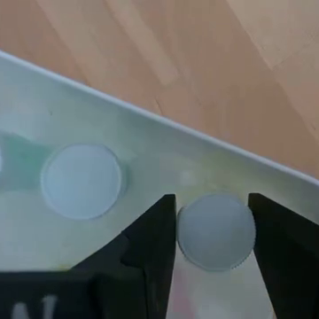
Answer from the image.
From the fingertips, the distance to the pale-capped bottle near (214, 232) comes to 17 millimetres.
